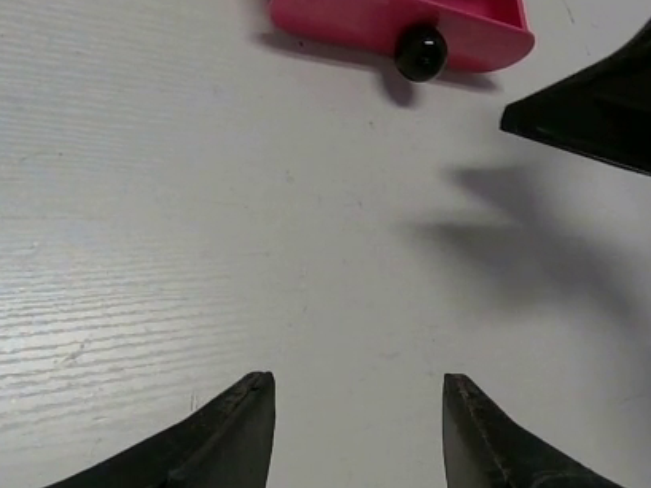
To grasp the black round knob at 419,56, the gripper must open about 2.9 centimetres.
